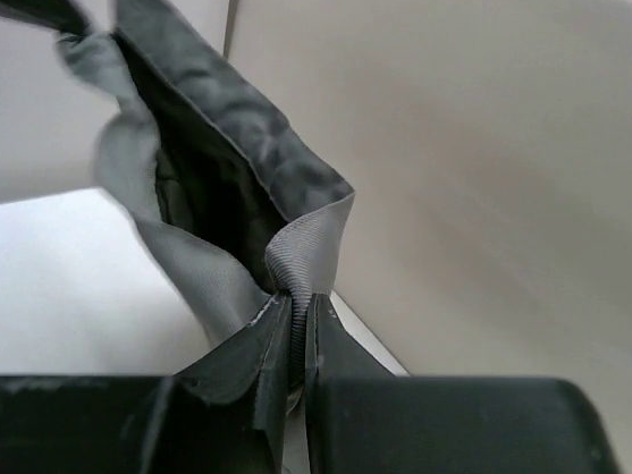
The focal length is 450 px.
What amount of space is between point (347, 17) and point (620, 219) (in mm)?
428

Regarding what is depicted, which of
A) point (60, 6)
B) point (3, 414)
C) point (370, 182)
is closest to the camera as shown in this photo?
point (3, 414)

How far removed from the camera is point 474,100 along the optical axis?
51.1 centimetres

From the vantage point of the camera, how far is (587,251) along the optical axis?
452mm

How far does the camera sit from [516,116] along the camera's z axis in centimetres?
47.9

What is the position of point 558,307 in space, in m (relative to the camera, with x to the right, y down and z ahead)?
(0.270, 0.079, 0.485)

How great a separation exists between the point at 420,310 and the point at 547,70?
0.34m

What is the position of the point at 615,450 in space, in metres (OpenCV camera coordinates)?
(0.328, 0.234, 0.470)

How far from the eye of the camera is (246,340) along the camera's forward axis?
0.322 feet

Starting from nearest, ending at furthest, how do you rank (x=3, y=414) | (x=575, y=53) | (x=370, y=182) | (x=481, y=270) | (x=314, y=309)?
1. (x=3, y=414)
2. (x=314, y=309)
3. (x=575, y=53)
4. (x=481, y=270)
5. (x=370, y=182)

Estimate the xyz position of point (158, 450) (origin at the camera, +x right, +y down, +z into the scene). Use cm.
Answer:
(-1.2, 1.6, 3.3)

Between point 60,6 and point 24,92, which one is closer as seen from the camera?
point 60,6

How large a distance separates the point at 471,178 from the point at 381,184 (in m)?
0.14

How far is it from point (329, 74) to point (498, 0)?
0.869ft

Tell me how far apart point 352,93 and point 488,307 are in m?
0.35

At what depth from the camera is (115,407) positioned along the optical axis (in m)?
0.03

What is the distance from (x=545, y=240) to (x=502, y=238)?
0.05 m

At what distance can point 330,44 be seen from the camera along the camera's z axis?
0.66 m

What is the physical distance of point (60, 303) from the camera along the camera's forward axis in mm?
629

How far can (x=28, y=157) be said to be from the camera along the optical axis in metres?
0.77

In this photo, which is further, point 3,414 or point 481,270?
point 481,270

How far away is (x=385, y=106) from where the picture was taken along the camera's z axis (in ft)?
1.99
